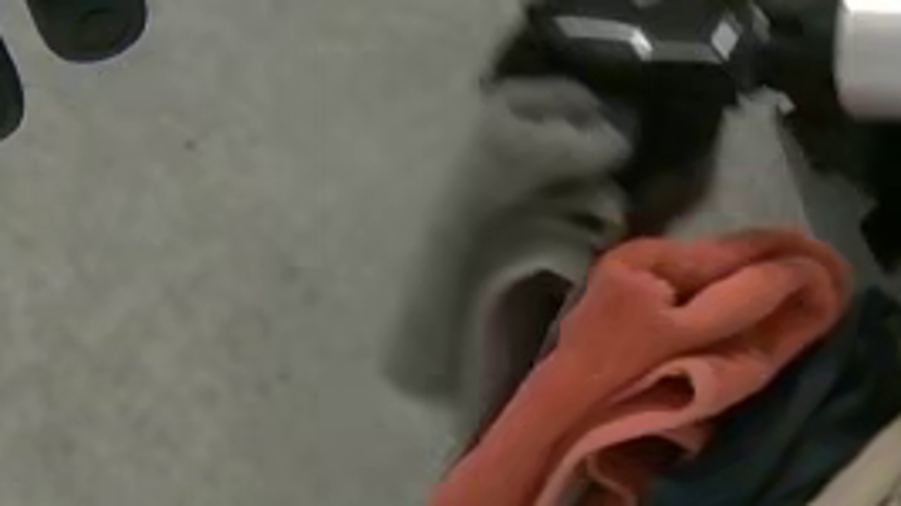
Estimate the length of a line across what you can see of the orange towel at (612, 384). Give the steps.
Actual size ~ 7.9 cm
Edge pixels: (560, 331), (681, 454)
Apparent size = sqrt((681 - 560)**2 + (454 - 331)**2) = 173 px
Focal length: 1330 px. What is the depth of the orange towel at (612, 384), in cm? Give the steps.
Depth = focal length * actual size / apparent size = 1330 * 7.9 / 173 = 60.7 cm
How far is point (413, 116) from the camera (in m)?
1.164
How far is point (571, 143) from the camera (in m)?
0.579
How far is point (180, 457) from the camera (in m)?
0.881
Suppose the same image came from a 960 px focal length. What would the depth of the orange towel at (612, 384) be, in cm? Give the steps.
Depth = focal length * actual size / apparent size = 960 * 7.9 / 173 = 43.8 cm
